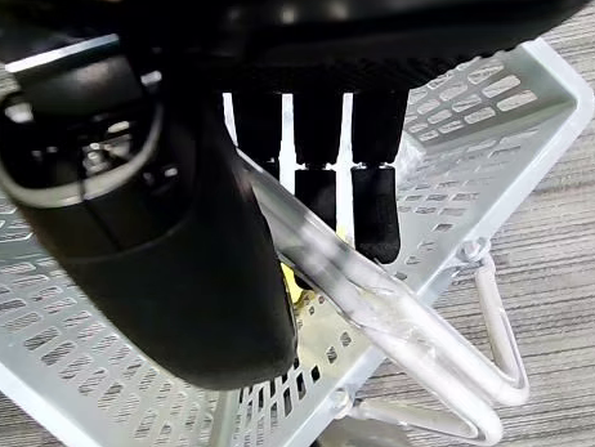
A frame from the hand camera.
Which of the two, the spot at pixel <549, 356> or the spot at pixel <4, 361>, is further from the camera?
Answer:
spot at pixel <549, 356>
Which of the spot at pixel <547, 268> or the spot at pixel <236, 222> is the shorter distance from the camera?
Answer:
spot at pixel <236, 222>
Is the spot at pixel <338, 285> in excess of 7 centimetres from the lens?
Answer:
yes
